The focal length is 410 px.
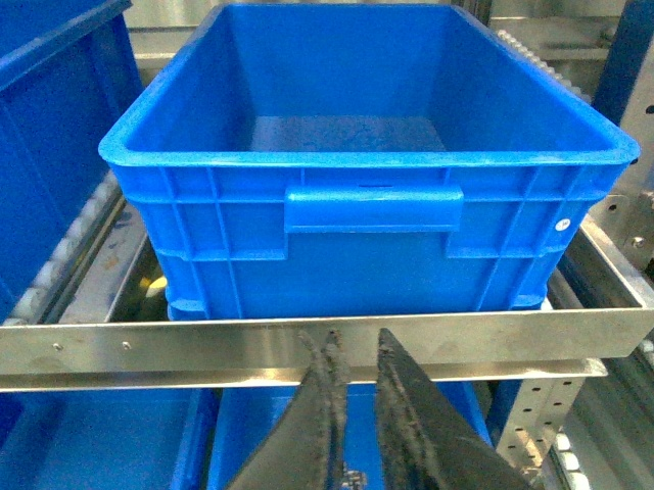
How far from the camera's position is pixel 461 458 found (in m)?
0.06

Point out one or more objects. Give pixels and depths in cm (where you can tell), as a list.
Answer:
- box (368,159)
- steel crossbar (153,345): 34.2 cm

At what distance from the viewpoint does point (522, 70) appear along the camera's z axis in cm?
35.8

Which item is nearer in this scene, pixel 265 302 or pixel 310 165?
pixel 310 165

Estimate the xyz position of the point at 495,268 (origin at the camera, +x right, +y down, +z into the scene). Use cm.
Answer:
(12.4, 1.4, 29.8)

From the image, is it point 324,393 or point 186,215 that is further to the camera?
point 186,215

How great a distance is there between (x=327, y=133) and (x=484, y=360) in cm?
40.5

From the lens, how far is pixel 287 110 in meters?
0.65

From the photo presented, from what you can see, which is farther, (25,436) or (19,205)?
(25,436)

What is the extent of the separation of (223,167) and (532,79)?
0.28m

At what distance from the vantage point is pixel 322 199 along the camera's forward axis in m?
0.24

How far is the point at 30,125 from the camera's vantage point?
15.28 inches

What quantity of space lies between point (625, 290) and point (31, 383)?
0.54 m

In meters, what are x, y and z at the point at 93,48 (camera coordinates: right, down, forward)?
(-0.291, -0.252, 0.503)

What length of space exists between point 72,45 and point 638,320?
62.8cm

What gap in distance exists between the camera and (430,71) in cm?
61.7

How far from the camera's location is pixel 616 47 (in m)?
0.40

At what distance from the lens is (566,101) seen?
29.9 cm
